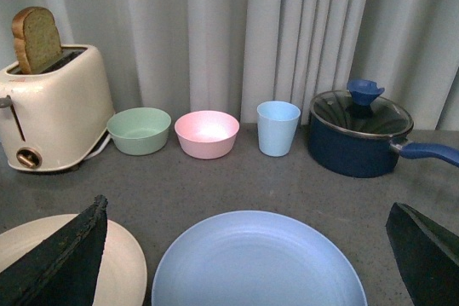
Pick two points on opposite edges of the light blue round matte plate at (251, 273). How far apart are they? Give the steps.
Real span ≈ 22.2 cm
Edges: (156, 273), (356, 273)
Apparent span = 356 − 156 = 200 px
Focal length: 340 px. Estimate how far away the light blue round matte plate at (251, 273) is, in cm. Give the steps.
Distance from the camera = focal length × real span ÷ apparent span = 340 × 22.2 ÷ 200 = 37.7 cm
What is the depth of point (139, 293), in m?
0.357
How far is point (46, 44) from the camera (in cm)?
57.3
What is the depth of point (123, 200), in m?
0.513
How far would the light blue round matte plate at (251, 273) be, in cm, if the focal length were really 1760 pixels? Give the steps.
Distance from the camera = focal length × real span ÷ apparent span = 1760 × 22.2 ÷ 200 = 195.4 cm
